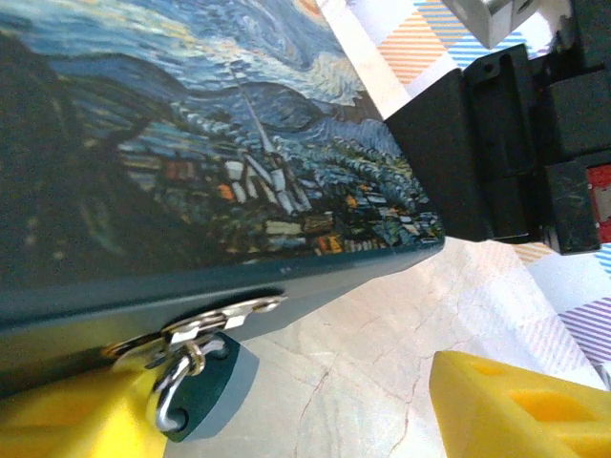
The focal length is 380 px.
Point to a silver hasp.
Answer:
[218,317]

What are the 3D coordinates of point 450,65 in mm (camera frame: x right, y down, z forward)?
(241, -265, 597)

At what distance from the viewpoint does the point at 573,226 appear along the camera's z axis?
0.308ft

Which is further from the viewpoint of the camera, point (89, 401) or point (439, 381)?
point (439, 381)

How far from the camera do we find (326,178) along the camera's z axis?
0.281 feet

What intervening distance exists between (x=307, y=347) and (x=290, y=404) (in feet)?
0.086

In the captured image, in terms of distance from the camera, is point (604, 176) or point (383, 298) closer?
point (604, 176)

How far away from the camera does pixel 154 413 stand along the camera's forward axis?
79mm

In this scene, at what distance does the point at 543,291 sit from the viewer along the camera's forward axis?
57.8 cm

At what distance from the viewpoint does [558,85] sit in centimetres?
9.2

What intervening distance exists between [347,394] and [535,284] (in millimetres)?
468

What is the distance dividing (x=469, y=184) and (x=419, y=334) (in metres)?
0.131

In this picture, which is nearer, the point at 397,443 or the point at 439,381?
the point at 439,381

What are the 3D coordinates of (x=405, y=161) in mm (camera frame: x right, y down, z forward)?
(36, -24, 129)

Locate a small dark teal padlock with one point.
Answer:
[202,389]

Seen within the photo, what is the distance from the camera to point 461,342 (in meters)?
0.263

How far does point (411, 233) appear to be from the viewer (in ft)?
0.338

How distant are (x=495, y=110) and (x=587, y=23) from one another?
0.126 ft

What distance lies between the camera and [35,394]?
0.226 ft
